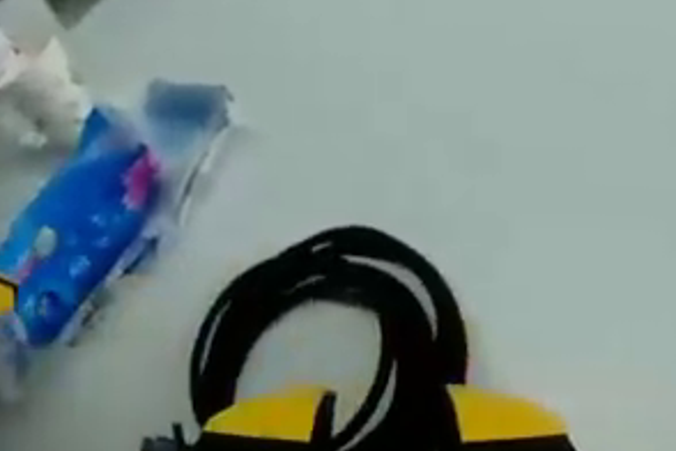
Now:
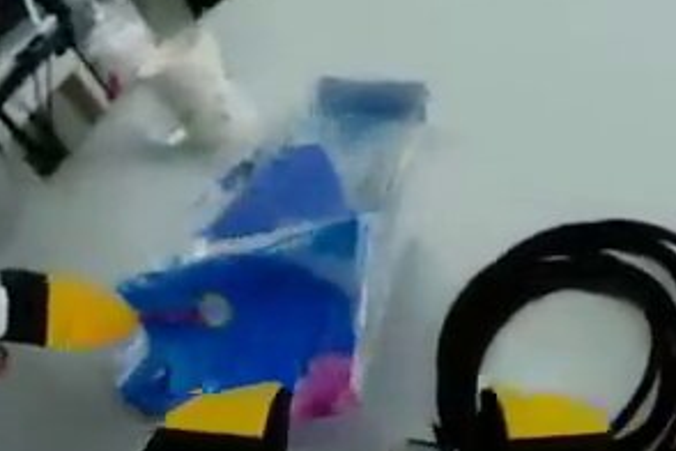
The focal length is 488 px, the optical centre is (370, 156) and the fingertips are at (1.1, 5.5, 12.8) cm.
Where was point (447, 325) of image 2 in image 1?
[202, 329]
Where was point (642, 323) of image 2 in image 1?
[376, 329]
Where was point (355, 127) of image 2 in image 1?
[168, 132]
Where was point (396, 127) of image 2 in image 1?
[199, 131]
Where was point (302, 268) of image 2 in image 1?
[99, 269]
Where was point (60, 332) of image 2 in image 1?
out of view
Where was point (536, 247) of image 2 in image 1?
[292, 257]
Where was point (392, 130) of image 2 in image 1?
[195, 133]
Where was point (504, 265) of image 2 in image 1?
[260, 273]
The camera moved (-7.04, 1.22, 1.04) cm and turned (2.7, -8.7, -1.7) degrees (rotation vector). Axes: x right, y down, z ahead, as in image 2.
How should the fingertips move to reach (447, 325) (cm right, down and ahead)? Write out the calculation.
Match in image 1: (202, 329)
Lens distortion: too large to triangulate
Depth by eye ≈ 17.4 cm
Right of the camera ≈ 2.9 cm
Down from the camera ≈ 6.4 cm
Offset = (right, down, depth) − fingertips = (2.9, 6.4, 17.4) − (1.1, 5.5, 12.8) = (1.8, 0.9, 4.6) cm
Would the fingertips close on that exact spot? no
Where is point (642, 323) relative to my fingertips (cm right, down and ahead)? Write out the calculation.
Match in image 1: (376, 329)
Lens distortion: too large to triangulate
Depth by eye ≈ 15.0 cm
Right of the camera ≈ 9.9 cm
Down from the camera ≈ 6.1 cm
Offset = (right, down, depth) − fingertips = (9.9, 6.1, 15.0) − (1.1, 5.5, 12.8) = (8.8, 0.6, 2.2) cm
Would the fingertips close on that exact spot? no
